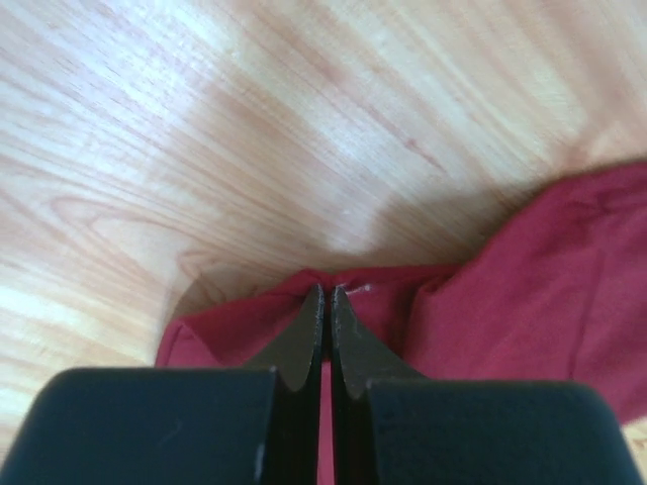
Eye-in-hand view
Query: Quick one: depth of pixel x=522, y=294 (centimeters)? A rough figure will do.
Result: 17 cm.
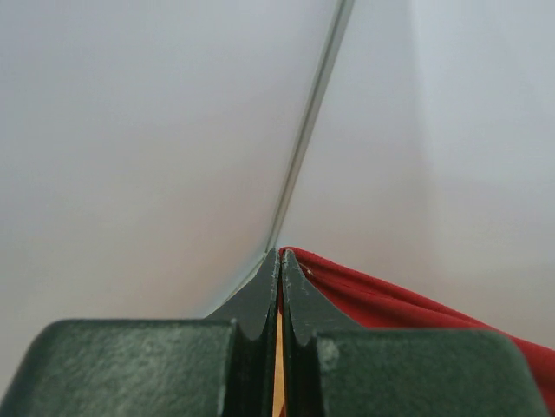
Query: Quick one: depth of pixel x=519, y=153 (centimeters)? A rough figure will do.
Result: 69 cm.
